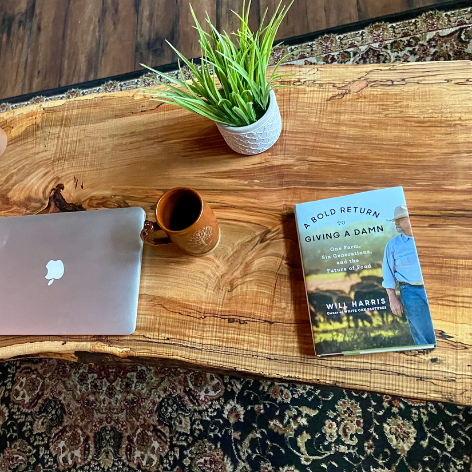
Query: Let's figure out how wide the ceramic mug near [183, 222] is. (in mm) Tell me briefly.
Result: Roughly 108 mm.
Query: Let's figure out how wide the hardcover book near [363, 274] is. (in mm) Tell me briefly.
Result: Roughly 173 mm.
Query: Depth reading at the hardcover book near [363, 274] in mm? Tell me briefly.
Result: 889 mm, roughly.
